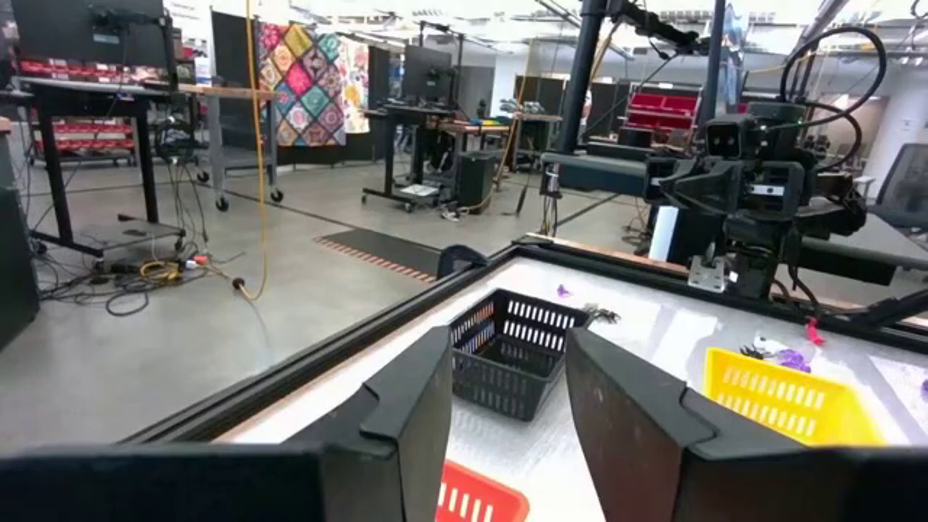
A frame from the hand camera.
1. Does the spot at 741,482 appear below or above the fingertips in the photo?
Below.
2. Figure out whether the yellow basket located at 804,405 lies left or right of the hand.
Right.
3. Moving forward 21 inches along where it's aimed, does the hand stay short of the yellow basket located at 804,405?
Nope.
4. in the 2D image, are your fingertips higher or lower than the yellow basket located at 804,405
Higher.
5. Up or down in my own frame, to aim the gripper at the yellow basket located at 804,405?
Down.
